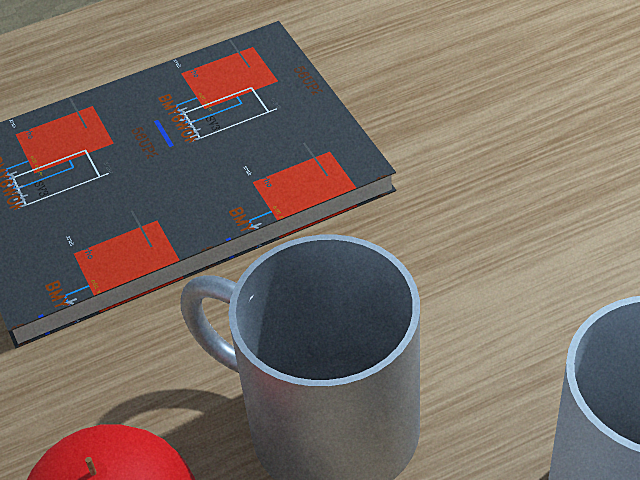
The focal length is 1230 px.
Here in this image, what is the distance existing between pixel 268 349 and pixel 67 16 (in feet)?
1.079

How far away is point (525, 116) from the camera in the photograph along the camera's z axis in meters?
0.708

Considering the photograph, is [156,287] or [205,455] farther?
[156,287]

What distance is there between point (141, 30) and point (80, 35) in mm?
39

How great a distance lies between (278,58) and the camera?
0.732m

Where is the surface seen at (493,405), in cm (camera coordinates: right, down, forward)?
(8.2, 7.8, 58.1)

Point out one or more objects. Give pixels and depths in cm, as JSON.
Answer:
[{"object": "book", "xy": [171, 177], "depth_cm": 67.2}]

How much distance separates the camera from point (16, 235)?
25.63 inches

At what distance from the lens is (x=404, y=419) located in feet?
1.744

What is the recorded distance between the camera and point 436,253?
0.645 meters

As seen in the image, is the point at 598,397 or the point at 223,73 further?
the point at 223,73

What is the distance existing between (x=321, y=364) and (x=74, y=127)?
0.216 m

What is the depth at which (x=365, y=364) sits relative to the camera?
1.956ft

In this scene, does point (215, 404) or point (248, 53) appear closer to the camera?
point (215, 404)

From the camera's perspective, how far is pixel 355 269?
546mm

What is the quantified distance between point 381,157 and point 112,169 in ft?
0.488

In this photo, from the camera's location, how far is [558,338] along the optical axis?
0.604 metres

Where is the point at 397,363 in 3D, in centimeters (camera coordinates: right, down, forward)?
(3.1, 5.0, 49.5)
